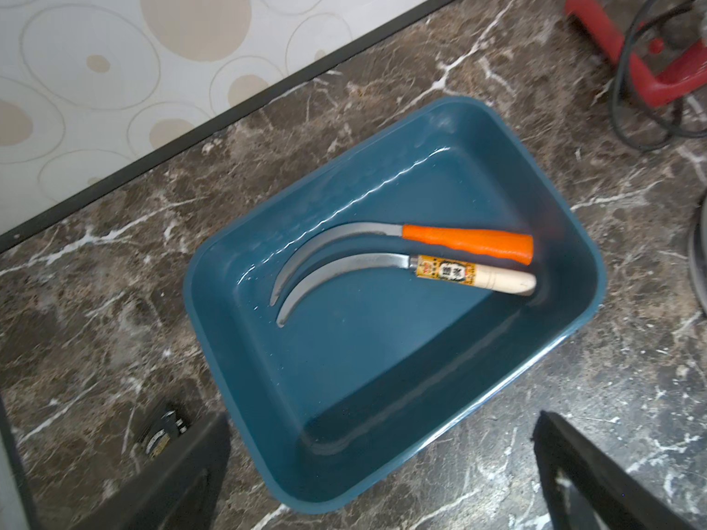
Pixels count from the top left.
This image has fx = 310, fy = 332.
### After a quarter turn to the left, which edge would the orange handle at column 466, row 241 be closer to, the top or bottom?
top

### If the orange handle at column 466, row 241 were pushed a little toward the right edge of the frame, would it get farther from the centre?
yes

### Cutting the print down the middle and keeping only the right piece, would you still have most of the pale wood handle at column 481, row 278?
yes

